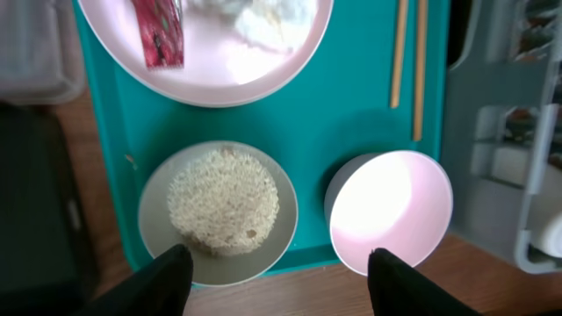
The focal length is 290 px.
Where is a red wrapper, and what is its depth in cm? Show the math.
Pixel: (162, 27)
Edge pixels: (140, 35), (182, 31)
Apparent size = sqrt((182 - 140)**2 + (35 - 31)**2) = 42 px
True size ~ 3.0 cm
Distance = focal length * true size / apparent size = 290 * 3.0 / 42 = 20.7 cm
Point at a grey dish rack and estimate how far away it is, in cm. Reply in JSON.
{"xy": [496, 82], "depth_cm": 23.0}
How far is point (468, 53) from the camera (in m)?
0.250
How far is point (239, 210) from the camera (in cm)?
25.1
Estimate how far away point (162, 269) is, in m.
0.074
